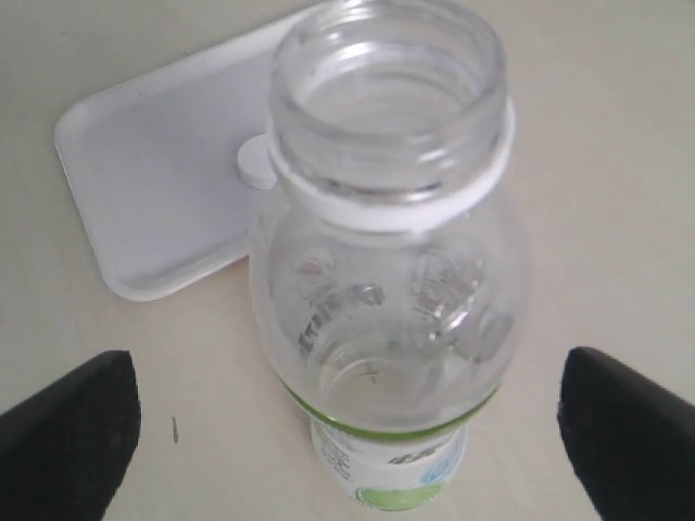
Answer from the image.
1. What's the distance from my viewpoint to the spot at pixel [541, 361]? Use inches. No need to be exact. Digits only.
11
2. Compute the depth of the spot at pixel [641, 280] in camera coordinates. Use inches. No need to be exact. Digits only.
12
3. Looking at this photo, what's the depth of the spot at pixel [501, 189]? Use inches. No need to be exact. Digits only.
14
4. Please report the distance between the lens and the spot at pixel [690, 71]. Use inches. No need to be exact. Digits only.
16
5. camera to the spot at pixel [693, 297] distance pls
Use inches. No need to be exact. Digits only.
12
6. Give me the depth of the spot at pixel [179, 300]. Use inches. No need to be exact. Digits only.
13
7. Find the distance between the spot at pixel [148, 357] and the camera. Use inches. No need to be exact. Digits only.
12
